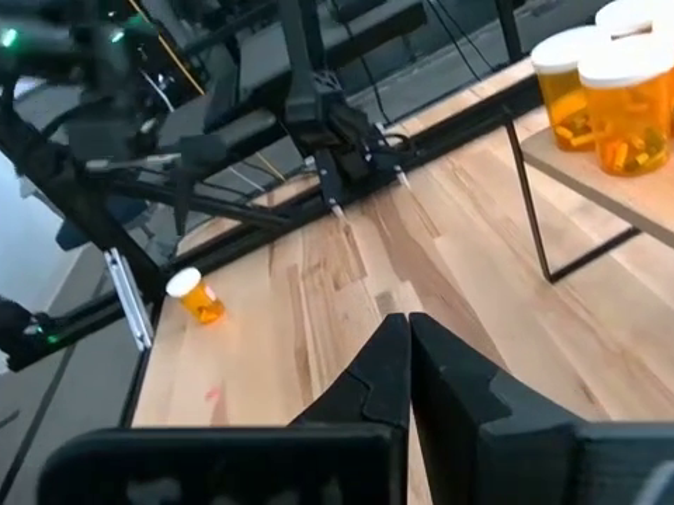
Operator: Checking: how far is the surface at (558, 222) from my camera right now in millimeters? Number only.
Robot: 458
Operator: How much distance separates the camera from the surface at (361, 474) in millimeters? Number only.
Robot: 35
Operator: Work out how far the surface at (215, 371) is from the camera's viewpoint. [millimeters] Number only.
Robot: 534
